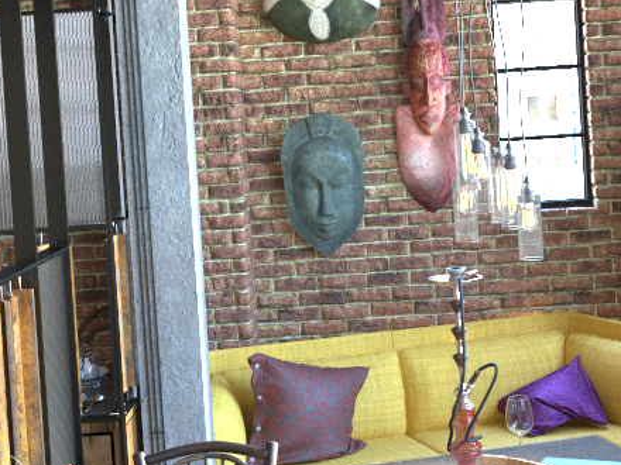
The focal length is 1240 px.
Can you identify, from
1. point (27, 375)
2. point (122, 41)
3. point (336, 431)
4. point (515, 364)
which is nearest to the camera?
point (27, 375)

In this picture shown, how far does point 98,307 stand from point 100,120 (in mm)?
2023

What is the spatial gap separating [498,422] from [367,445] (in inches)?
24.3

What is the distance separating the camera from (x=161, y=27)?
13.1 ft

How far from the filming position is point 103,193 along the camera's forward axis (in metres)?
3.80

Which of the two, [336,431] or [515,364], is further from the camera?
[515,364]

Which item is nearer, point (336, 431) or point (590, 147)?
point (336, 431)

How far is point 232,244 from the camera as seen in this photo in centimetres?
523

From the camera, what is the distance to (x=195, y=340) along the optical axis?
4089 mm

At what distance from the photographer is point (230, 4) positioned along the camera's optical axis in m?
5.13

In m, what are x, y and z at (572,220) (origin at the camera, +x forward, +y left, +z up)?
(5.52, -1.16, 0.06)

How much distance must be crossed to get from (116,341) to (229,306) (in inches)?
56.7

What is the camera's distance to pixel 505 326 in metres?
5.49

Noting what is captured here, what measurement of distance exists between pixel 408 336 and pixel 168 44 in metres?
1.96

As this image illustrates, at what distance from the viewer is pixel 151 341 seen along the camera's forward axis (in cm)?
409

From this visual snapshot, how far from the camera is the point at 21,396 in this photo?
2.77m

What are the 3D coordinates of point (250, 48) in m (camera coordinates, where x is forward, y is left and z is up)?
(5.48, 0.27, 0.82)

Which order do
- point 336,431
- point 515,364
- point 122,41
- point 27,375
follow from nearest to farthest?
point 27,375, point 122,41, point 336,431, point 515,364

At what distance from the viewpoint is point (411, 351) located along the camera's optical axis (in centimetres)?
530

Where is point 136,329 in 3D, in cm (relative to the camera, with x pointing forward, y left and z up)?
(409, 57, -31)

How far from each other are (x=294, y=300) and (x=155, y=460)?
246 centimetres

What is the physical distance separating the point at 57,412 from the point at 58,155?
649 mm

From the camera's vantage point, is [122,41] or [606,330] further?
[606,330]
